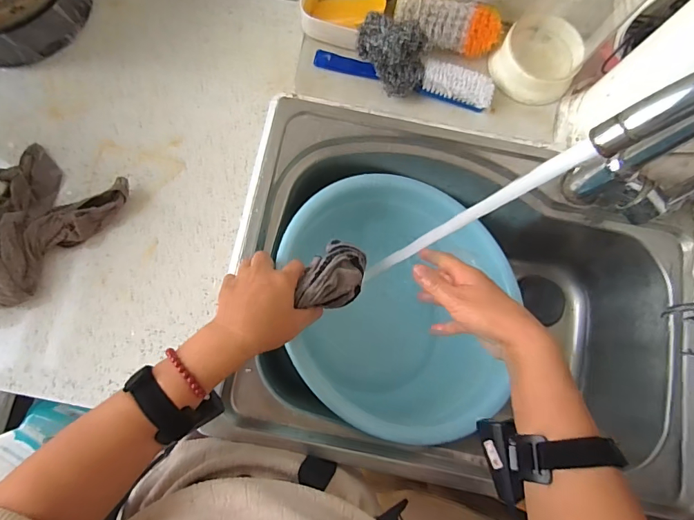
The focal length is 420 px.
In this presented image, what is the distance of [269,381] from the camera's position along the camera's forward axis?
0.50 metres

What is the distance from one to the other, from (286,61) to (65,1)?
0.28 m

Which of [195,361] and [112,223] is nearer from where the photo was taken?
[195,361]

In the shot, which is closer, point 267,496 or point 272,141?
point 267,496

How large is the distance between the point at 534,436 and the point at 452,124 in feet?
1.25

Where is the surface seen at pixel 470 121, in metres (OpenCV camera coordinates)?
(0.159, -0.181, 0.569)

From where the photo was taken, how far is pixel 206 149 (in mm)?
521

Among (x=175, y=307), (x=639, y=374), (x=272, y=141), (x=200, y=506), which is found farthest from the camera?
(x=639, y=374)

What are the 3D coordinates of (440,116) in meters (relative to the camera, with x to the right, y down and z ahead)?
(0.120, -0.187, 0.563)

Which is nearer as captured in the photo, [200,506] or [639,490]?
[200,506]

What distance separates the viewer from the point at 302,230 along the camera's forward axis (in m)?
0.54

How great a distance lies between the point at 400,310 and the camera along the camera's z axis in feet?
2.14

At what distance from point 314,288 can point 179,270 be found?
175 mm

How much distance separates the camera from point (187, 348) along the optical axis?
1.158 feet

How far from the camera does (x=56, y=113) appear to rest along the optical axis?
50.6cm

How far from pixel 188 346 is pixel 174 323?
13.6 cm

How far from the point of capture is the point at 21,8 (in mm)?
458

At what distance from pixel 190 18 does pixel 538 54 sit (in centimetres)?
46.8

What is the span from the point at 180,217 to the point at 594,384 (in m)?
0.62

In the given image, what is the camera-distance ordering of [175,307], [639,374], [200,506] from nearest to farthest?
[200,506]
[175,307]
[639,374]

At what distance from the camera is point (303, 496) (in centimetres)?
35.9

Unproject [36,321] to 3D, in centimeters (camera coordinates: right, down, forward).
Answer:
(-35.9, 7.0, 45.2)

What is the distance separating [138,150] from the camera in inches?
20.16
